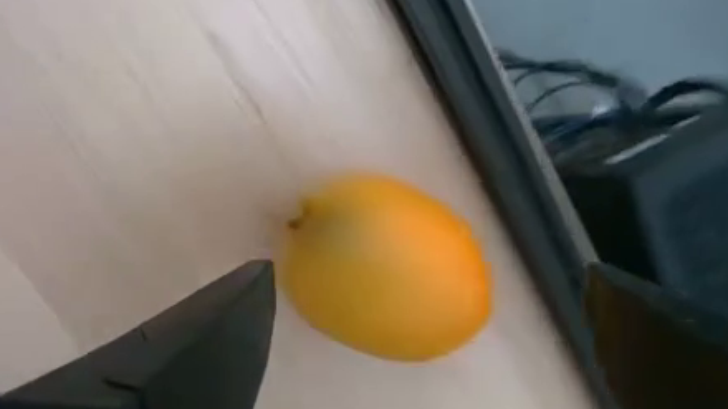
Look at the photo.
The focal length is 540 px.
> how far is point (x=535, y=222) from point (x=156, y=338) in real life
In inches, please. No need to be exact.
6 in
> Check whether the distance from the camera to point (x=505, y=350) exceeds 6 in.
yes
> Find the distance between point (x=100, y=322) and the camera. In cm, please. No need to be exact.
19 cm
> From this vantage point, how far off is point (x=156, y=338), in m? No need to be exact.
0.07 m
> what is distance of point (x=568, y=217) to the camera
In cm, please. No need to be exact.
20 cm
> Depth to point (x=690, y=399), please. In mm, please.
74 mm
